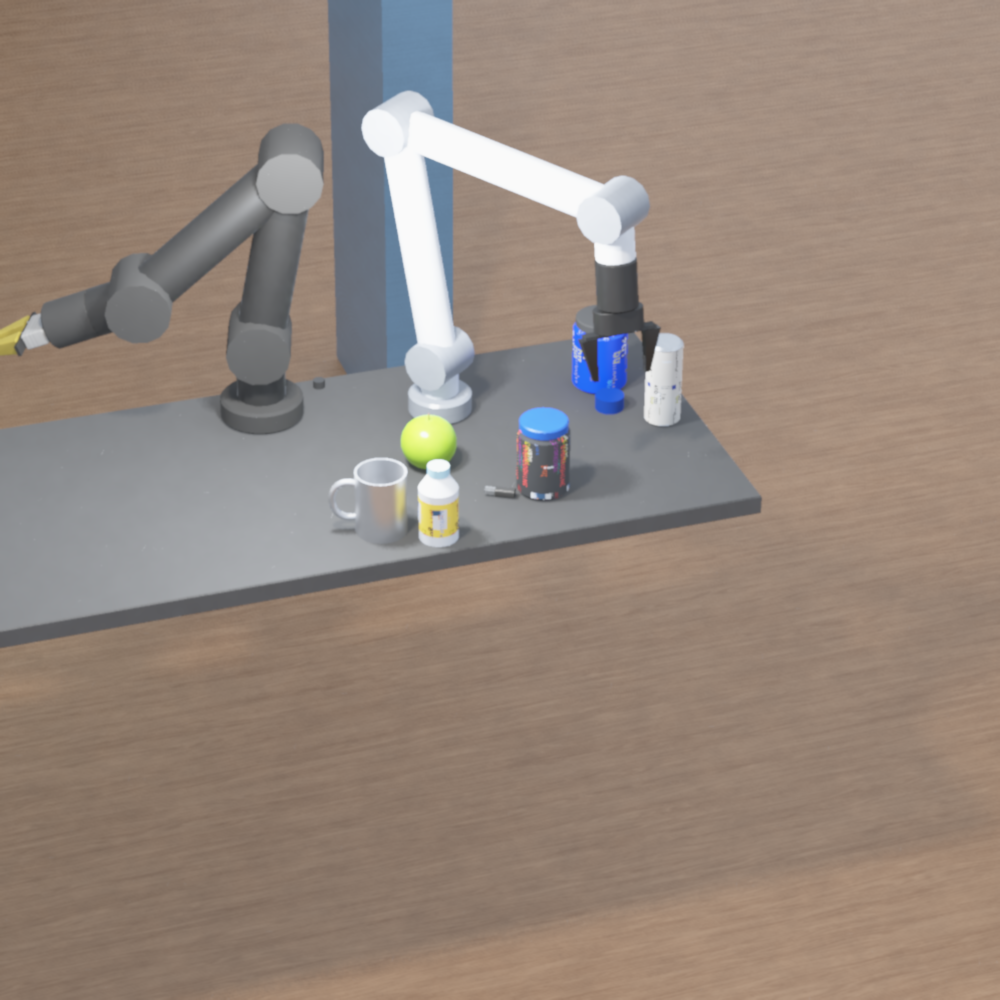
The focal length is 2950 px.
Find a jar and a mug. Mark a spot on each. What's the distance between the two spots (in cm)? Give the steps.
Jar: pixel (543, 454), depth ≈ 415.9 cm
Mug: pixel (376, 500), depth ≈ 407.1 cm
Difference in the image plane ≈ 24.0 cm
Depth difference = 415.9 − 407.1 = 8.8 cm
Straight-line distance = √(difference in the image plane² + depth difference²) = √(24.0² + 8.8²) = 25.6 cm
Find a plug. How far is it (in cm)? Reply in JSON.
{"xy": [500, 491], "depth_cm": 420.6}
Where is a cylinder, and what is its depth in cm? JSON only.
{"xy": [609, 401], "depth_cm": 440.3}
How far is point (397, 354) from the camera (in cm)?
586.1
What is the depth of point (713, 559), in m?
5.619
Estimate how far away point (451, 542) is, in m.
4.107
